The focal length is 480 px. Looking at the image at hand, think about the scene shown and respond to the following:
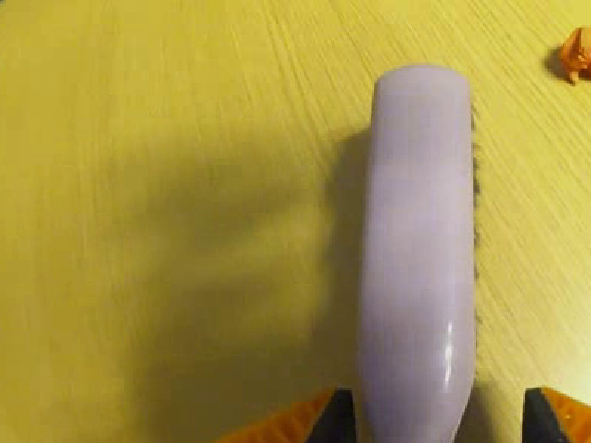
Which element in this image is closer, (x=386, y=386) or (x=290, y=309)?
(x=386, y=386)

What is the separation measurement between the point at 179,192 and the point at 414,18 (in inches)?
6.37

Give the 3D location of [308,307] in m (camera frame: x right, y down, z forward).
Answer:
(0.004, 0.039, 0.187)

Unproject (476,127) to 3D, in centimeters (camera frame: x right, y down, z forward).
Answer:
(8.0, -4.8, 19.5)

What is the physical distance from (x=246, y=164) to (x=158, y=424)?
141 mm

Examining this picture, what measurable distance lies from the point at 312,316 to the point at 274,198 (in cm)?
6.2

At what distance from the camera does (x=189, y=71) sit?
260mm

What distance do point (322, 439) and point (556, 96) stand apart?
0.192 meters

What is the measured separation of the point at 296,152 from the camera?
0.710 feet

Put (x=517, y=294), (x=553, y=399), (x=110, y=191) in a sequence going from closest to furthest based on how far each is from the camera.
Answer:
(x=553, y=399) → (x=517, y=294) → (x=110, y=191)

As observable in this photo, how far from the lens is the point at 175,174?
0.232 meters

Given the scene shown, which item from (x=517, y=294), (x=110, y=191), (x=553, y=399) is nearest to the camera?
(x=553, y=399)

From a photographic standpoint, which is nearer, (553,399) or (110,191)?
(553,399)

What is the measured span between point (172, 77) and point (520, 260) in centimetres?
21.9

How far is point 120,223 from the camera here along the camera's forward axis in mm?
232

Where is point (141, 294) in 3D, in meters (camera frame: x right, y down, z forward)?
(-0.074, 0.039, 0.213)

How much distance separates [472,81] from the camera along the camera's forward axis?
0.205 m

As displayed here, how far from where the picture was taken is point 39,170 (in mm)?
269

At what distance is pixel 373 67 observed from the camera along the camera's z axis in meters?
0.224

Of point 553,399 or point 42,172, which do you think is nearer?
point 553,399

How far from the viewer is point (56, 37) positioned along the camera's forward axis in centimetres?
32.9

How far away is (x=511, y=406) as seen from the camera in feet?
0.490

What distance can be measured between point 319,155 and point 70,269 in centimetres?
14.8
